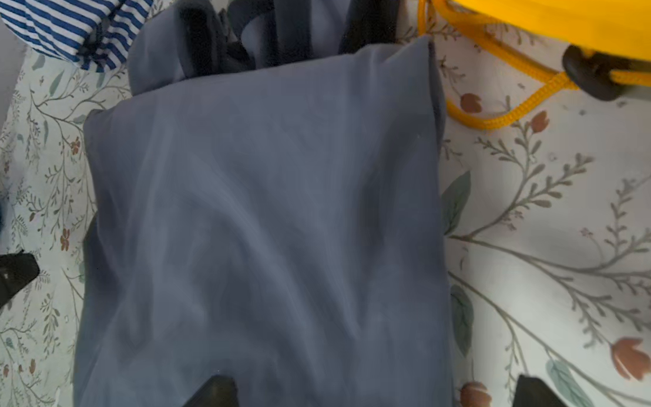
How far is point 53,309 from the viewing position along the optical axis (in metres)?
0.37

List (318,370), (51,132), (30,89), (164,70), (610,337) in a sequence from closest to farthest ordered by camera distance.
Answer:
(610,337)
(318,370)
(164,70)
(51,132)
(30,89)

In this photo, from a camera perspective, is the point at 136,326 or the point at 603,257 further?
the point at 136,326

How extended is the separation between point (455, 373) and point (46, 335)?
36.3 centimetres

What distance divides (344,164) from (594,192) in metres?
0.09

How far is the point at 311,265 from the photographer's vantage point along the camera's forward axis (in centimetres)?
15.8

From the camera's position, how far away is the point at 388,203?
0.14 meters

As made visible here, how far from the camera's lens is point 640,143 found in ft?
0.38

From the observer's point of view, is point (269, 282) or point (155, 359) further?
point (155, 359)

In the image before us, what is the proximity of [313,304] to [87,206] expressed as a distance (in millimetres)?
273

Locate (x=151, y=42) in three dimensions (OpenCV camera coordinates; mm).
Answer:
(-94, -84, 226)

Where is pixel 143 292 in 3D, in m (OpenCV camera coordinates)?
(-0.088, 0.040, 0.212)

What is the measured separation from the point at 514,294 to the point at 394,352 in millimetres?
47

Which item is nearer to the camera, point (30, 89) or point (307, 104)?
point (307, 104)

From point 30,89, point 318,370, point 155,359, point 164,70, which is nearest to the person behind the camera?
point 318,370

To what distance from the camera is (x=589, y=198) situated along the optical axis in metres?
0.12

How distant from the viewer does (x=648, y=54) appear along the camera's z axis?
0.10 meters

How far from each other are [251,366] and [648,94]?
0.567ft

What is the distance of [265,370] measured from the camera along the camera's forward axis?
6.53 inches

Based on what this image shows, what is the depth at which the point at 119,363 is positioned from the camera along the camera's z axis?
208 millimetres

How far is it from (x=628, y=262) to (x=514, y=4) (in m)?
0.09

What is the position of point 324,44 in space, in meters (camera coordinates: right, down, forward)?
(0.001, -0.073, 0.190)

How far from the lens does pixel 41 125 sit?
43.6 centimetres
